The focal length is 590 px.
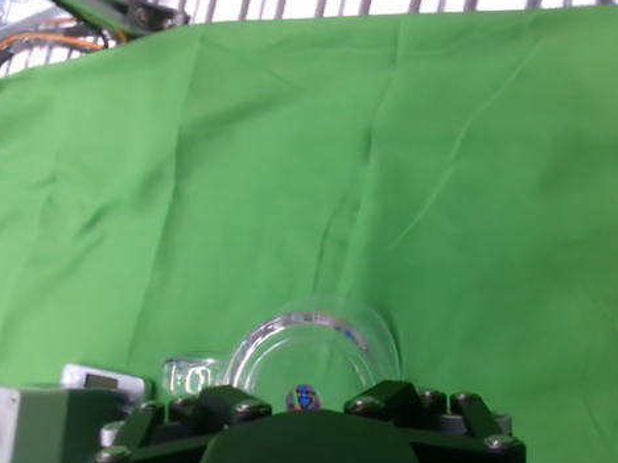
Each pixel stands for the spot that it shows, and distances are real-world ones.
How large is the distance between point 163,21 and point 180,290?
9.53 inches

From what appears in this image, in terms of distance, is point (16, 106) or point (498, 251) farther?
point (16, 106)

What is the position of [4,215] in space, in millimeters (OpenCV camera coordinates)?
(-324, -17, 643)

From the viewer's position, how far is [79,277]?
553mm

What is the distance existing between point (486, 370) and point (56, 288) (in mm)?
415

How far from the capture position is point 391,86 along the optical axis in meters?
0.396

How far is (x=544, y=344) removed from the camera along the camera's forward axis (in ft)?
1.031

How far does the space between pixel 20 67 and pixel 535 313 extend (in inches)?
24.86

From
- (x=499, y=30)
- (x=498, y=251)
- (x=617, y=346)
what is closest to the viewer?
(x=617, y=346)

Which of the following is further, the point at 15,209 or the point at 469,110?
the point at 15,209

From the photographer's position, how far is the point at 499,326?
329mm

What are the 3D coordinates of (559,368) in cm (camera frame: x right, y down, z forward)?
(12.9, 7.1, 30.8)

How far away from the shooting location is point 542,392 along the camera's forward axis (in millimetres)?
311

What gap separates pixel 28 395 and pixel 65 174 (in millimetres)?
251

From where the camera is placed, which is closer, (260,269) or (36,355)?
(260,269)

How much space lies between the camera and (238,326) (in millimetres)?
437

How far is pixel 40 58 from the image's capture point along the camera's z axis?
0.672 metres

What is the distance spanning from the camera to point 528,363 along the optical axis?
31.7cm

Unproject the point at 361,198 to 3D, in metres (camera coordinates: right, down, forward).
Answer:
(0.035, -0.022, 0.395)

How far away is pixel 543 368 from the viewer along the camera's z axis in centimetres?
31.3

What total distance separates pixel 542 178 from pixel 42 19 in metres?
0.583

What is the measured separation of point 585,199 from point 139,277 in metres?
0.352

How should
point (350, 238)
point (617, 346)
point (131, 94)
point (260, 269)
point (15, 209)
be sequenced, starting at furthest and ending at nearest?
point (15, 209) → point (131, 94) → point (260, 269) → point (350, 238) → point (617, 346)
